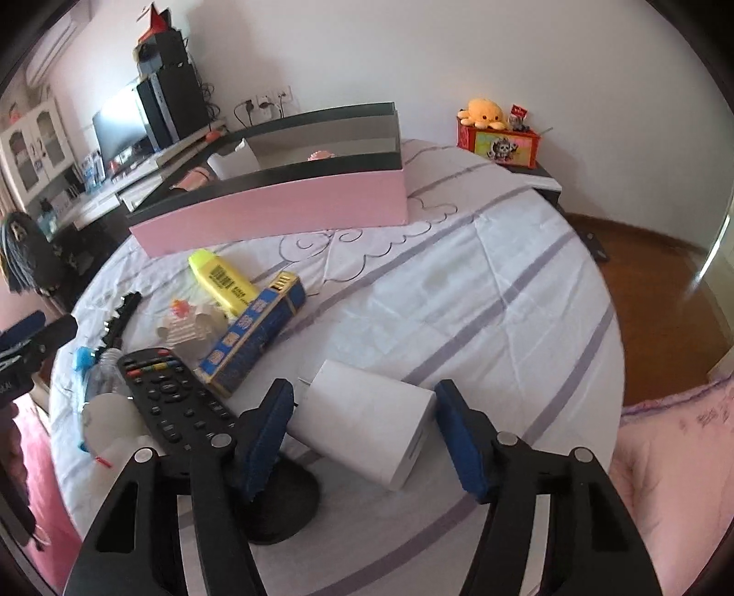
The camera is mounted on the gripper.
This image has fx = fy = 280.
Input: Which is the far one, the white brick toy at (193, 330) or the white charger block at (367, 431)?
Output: the white brick toy
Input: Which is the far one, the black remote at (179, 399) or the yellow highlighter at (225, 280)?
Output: the yellow highlighter
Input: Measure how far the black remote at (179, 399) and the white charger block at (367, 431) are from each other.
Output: 9.8 centimetres
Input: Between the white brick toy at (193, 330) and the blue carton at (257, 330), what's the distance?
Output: 4.0 centimetres
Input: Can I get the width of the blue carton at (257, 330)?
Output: 2.3 centimetres
